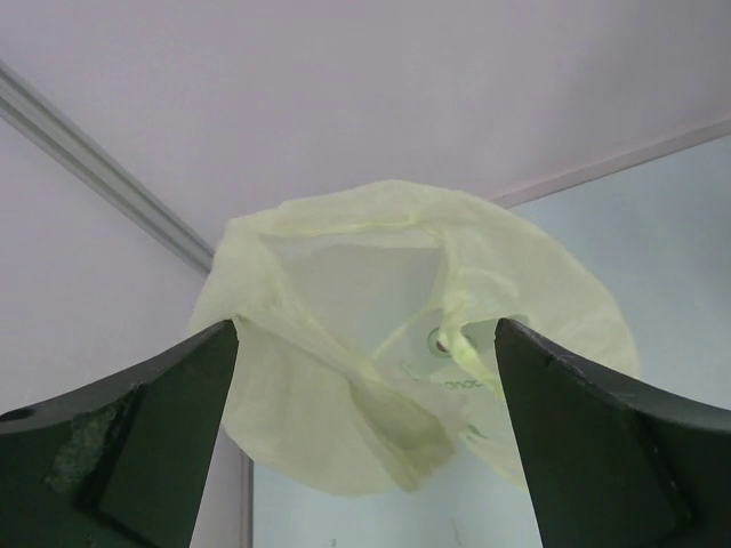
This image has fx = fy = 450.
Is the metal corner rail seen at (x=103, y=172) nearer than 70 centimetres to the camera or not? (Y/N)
Y
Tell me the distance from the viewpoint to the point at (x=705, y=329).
47.0 centimetres
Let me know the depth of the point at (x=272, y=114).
49.9 centimetres
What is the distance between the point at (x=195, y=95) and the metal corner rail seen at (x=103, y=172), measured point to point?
15.3 centimetres
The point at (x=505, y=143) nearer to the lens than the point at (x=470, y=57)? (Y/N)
N
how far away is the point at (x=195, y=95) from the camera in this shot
46.8 centimetres
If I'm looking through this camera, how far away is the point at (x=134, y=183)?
55.1 centimetres
